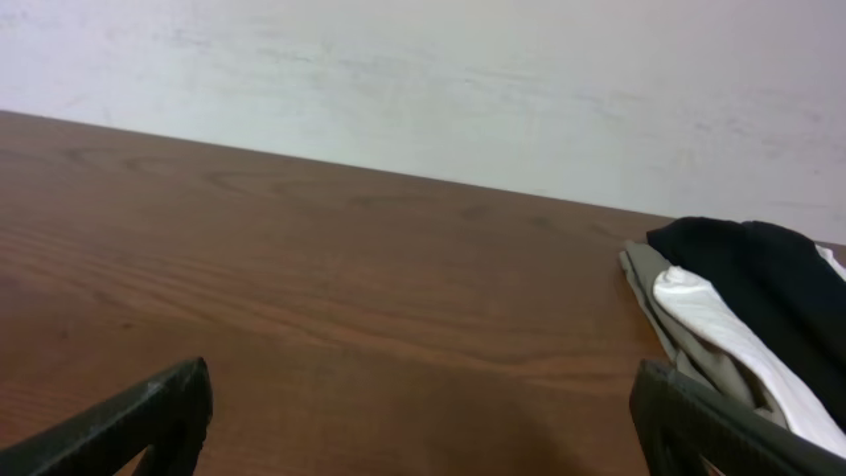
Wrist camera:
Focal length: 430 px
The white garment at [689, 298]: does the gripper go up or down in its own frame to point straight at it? It's down.
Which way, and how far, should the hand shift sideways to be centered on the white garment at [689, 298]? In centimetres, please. Approximately 23.5cm to the right.
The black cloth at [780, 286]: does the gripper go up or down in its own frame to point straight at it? The gripper should go down.
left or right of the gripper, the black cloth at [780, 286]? It's right for the black cloth at [780, 286].
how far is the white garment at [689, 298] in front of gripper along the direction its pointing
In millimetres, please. Around 247mm to go.
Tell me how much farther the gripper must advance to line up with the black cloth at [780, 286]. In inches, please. About 9.9in along the axis.
